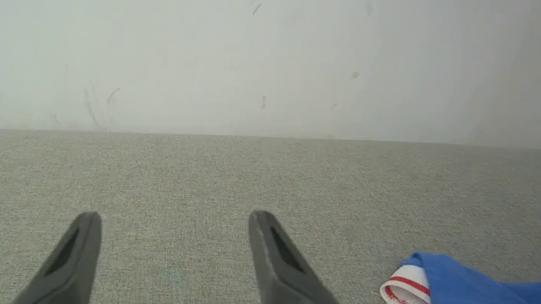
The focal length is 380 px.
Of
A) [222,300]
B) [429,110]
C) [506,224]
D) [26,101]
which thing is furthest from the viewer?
[429,110]

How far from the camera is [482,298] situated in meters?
0.245

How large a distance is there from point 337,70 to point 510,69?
0.254 metres

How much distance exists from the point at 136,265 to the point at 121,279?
14 millimetres

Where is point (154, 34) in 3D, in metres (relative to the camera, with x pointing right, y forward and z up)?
(-0.161, 0.512, 0.164)

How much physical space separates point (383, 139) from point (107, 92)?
0.443 meters

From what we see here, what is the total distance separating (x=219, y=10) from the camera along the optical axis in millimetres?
510

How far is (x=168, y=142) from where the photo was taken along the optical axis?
42.1 centimetres

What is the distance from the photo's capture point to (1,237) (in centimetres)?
24.1

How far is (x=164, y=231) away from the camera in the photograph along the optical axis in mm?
273

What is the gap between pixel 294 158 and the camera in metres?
0.413

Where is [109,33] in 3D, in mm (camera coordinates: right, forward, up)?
(-222, 499, 167)

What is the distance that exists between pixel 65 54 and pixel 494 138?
0.683 meters

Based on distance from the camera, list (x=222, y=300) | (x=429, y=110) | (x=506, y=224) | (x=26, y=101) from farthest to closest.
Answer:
(x=429, y=110)
(x=26, y=101)
(x=506, y=224)
(x=222, y=300)

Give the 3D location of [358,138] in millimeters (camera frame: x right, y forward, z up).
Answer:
(136, 648, 21)

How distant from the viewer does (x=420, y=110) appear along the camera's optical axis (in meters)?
0.639

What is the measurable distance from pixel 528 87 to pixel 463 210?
15.33 inches

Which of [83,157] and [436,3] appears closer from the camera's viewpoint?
[83,157]

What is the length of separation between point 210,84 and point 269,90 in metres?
0.088

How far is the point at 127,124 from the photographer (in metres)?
0.576

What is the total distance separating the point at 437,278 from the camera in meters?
0.255

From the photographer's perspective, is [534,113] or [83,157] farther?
[534,113]

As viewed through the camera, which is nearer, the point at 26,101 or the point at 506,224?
the point at 506,224
